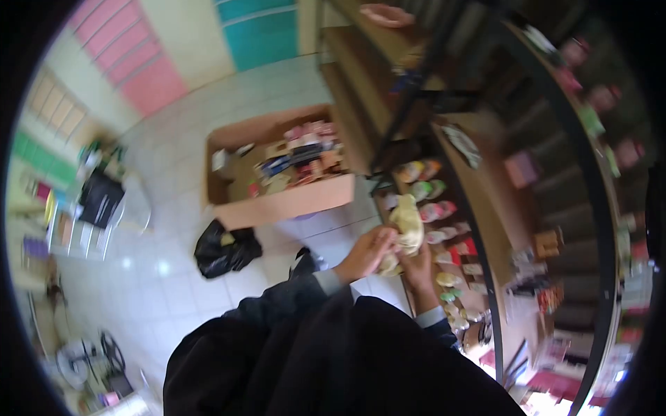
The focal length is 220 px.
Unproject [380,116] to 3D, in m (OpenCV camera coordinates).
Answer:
(0.248, -0.487, 1.046)

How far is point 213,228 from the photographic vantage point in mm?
1194

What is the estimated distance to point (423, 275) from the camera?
365mm

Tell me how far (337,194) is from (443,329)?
61.9cm

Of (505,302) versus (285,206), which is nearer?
(505,302)

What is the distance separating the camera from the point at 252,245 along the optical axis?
4.208ft

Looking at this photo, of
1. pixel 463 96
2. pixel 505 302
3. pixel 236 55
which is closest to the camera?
pixel 505 302

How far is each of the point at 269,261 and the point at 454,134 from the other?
46.78 inches

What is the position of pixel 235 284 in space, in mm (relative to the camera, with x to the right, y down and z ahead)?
(-614, 474, 1188)

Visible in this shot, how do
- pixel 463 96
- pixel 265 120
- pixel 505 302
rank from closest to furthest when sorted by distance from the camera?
1. pixel 505 302
2. pixel 463 96
3. pixel 265 120

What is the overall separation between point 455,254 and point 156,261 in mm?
1837

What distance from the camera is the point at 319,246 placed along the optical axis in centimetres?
131.0

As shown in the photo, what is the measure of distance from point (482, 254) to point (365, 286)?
862mm

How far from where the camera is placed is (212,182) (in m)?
0.740

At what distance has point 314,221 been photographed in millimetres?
1305

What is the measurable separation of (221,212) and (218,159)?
23.0 cm

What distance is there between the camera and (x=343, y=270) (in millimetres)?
344

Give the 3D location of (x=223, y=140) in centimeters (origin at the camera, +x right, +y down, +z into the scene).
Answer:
(-46.1, -28.7, 79.0)

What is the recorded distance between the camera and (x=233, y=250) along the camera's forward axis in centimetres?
121.4

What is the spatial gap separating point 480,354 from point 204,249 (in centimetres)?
170.6

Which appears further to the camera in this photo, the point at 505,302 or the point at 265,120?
the point at 265,120

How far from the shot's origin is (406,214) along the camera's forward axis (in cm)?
37.8
